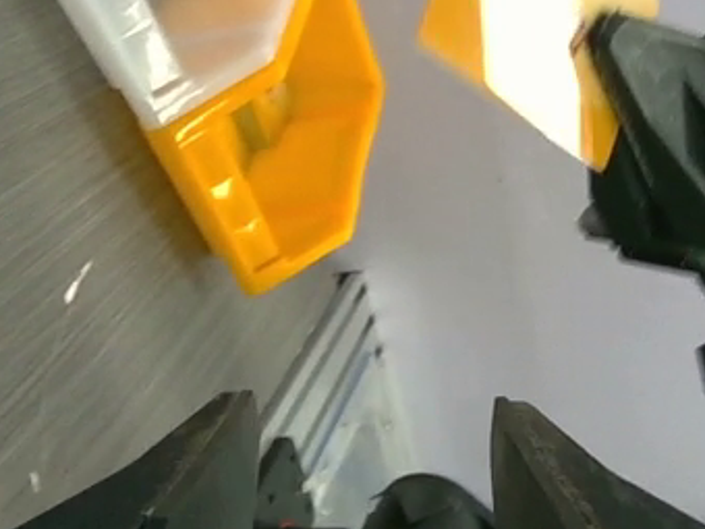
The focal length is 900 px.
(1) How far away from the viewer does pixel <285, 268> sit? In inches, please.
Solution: Roughly 19.8 inches from the viewpoint.
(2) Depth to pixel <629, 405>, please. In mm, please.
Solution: The depth is 753 millimetres.
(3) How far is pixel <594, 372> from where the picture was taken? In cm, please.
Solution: That's 74.8 centimetres.
